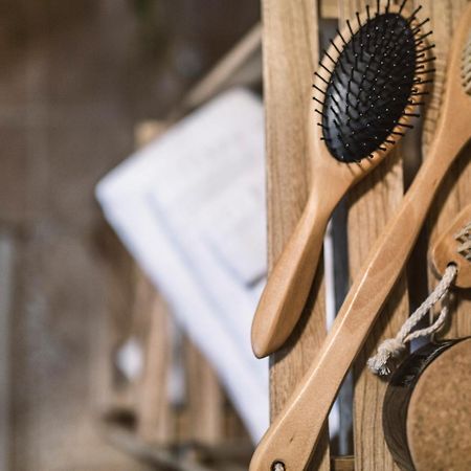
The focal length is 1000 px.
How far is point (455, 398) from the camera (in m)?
0.578
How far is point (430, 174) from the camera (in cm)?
61.0
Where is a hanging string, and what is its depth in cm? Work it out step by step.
Pixel: (410, 323)
Endpoints: (374, 373), (456, 267)
Size in pixels = √((456 − 374)² + (373 − 267)²) = 134 px
Real size ≈ 8.0 cm
Distance = focal length × real size / size in pixels = 1000 × 8.0 / 134 = 59.7 cm
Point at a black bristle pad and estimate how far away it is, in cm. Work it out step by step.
Pixel: (369, 87)
Endpoints: (341, 160), (397, 14)
Size in pixels = √((397 − 341)² + (160 − 14)²) = 156 px
Real size ≈ 9.5 cm
Distance = focal length × real size / size in pixels = 1000 × 9.5 / 156 = 60.9 cm
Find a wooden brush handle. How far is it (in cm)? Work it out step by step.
Pixel: (354, 322)
Endpoints: (269, 470), (467, 125)
Size in pixels = √((467 − 269)² + (470 − 125)²) = 398 px
Real size ≈ 23.6 cm
Distance = focal length × real size / size in pixels = 1000 × 23.6 / 398 = 59.3 cm
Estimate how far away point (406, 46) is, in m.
0.612
